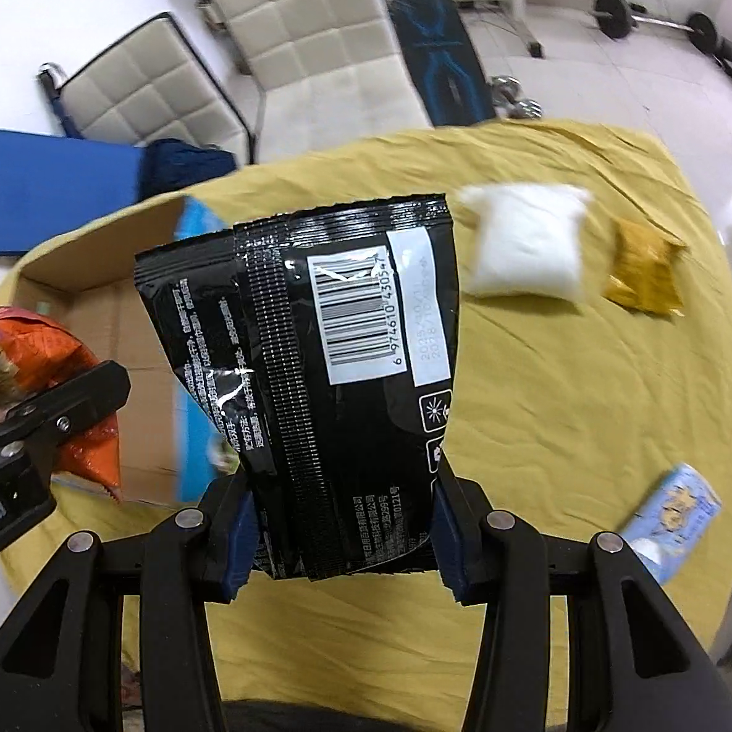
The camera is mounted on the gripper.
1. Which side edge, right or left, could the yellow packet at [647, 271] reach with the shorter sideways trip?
right
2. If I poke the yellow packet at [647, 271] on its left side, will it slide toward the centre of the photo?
no
